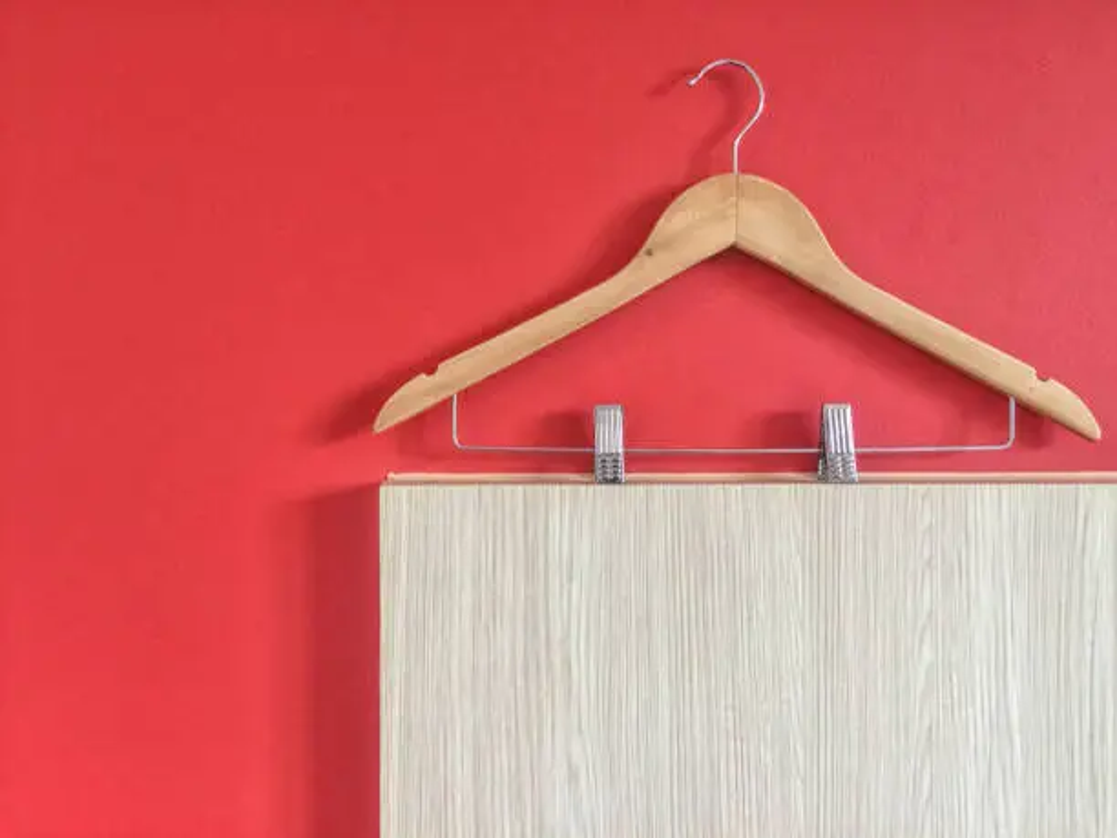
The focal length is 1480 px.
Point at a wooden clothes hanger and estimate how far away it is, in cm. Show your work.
Pixel: (774, 245)
Edges: (407, 382), (1092, 415)
Apparent size = √((1092 − 407)² + (415 − 382)²) = 686 px
Real size ≈ 41.6 cm
Depth = focal length × real size / apparent size = 1480 × 41.6 / 686 = 89.7 cm
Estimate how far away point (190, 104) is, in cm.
94.2
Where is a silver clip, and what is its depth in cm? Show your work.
Pixel: (608, 444)
Edges: (608, 406), (608, 482)
Apparent size = 482 − 406 = 76 px
Real size ≈ 4.7 cm
Depth = focal length × real size / apparent size = 1480 × 4.7 / 76 = 91.5 cm
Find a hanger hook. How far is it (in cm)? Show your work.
Pixel: (758, 104)
Edges: (727, 59), (740, 172)
Apparent size = √((740 − 727)² + (172 − 59)²) = 114 px
Real size ≈ 7.1 cm
Depth = focal length × real size / apparent size = 1480 × 7.1 / 114 = 92.2 cm
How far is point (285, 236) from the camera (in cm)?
93.8
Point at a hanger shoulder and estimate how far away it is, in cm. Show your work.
Pixel: (913, 325)
Edges: (738, 209), (1099, 435)
Apparent size = √((1099 − 738)² + (435 − 209)²) = 426 px
Real size ≈ 25.7 cm
Depth = focal length × real size / apparent size = 1480 × 25.7 / 426 = 89.3 cm
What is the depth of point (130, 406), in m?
0.940
